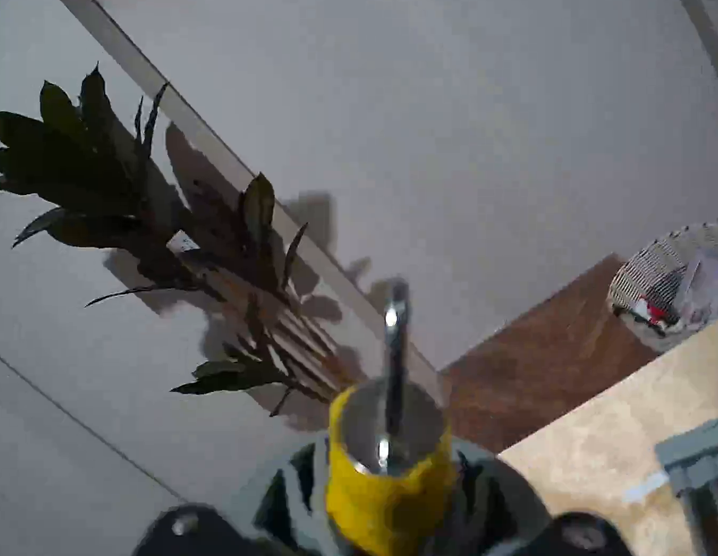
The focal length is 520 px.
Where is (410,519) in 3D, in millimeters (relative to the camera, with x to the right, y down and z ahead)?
(8, 40, 84)

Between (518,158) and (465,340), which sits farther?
(465,340)

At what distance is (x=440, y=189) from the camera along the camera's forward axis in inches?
65.58

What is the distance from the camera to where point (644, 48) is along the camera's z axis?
129.0 cm

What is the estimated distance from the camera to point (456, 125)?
5.178 ft

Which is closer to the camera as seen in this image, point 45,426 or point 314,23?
point 314,23

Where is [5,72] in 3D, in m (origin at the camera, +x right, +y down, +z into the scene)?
(-0.981, -0.566, 1.328)

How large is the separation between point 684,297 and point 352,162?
101.7 centimetres

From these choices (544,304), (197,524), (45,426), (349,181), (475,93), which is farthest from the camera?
(45,426)

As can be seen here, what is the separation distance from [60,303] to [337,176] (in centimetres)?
110.5

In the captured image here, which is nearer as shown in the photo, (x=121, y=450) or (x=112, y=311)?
(x=112, y=311)

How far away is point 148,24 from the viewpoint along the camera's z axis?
4.792 ft

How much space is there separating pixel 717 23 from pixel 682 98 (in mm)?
359

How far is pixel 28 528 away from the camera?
6.634ft

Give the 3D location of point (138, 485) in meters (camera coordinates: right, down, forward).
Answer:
(-0.941, 0.881, 2.139)

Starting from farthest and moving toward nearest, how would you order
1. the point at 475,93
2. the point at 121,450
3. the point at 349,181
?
the point at 121,450, the point at 349,181, the point at 475,93

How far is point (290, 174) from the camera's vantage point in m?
1.65

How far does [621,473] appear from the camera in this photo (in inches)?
14.57

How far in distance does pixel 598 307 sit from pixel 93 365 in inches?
72.13

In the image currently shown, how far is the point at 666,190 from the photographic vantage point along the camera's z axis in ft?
4.79

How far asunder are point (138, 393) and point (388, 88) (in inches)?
57.80

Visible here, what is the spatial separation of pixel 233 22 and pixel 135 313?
1042 mm

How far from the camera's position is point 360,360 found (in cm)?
173.9
